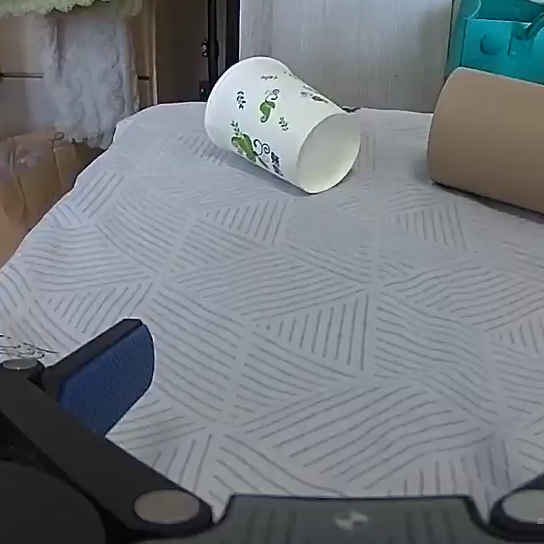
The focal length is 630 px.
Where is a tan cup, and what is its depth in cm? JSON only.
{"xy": [520, 155], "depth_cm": 35.1}
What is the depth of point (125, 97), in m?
1.032
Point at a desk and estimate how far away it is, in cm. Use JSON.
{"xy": [382, 332], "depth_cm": 26.0}
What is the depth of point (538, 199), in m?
0.356
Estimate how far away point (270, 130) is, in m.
0.367
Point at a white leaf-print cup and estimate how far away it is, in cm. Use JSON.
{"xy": [282, 125], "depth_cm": 36.3}
